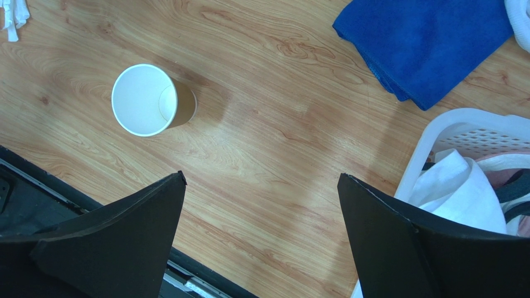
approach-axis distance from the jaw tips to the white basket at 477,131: 10.6 centimeters.
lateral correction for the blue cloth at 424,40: Right.
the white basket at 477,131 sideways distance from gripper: Right 22.4 centimeters.
